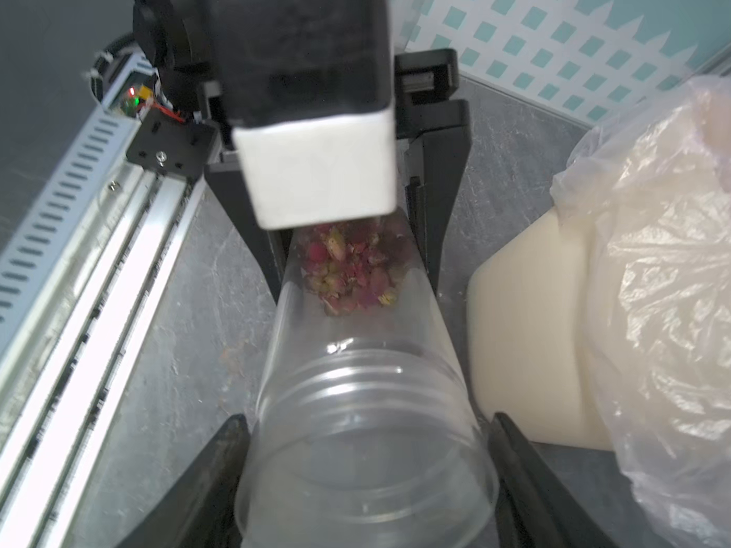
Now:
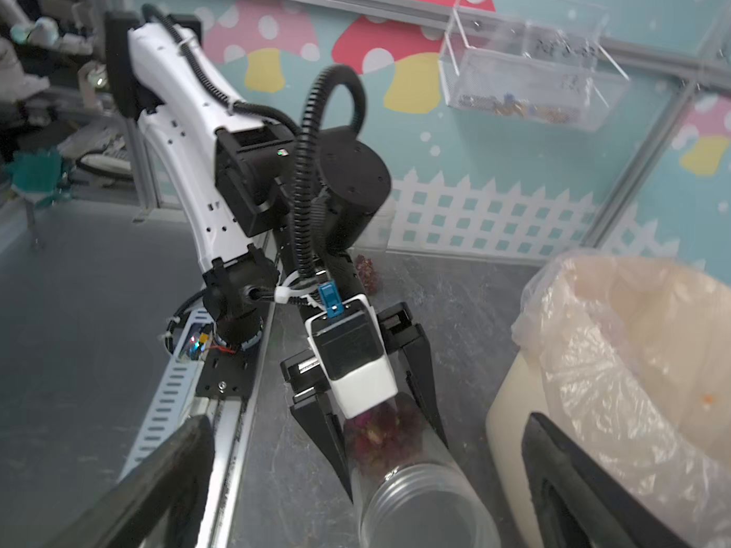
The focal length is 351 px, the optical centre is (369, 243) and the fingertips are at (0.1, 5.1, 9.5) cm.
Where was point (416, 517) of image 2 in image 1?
[363, 454]
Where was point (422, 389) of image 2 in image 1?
[430, 213]
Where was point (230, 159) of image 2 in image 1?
out of view
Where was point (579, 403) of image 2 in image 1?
[649, 296]
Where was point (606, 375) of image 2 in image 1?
[716, 269]
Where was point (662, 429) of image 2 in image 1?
out of view
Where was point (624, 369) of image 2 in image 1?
out of view
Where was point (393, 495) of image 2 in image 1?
[334, 394]
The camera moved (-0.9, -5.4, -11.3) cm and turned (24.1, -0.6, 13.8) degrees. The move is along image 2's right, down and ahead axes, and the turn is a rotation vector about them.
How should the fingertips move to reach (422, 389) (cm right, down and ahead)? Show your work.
Same point in image 1: (430, 213)
Lens distortion: small, but non-square pixels can throw off triangulation
Estimated depth ≈ 25.0 cm
Right of the camera ≈ 3.7 cm
Down from the camera ≈ 9.7 cm
Offset = (right, down, depth) − fingertips = (3.7, 9.7, 25.0) − (0.1, 5.1, 9.5) = (3.6, 4.6, 15.5) cm
Is that point where the fingertips would close? no
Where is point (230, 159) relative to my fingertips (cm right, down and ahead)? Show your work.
Same point in image 1: out of view, so can't triangulate
Estimated depth ≈ 29.1 cm
Right of the camera ≈ -11.6 cm
Down from the camera ≈ -6.5 cm
Offset = (right, down, depth) − fingertips = (-11.6, -6.5, 29.1) − (0.1, 5.1, 9.5) = (-11.7, -11.6, 19.6) cm
Is that point where the fingertips would close? no
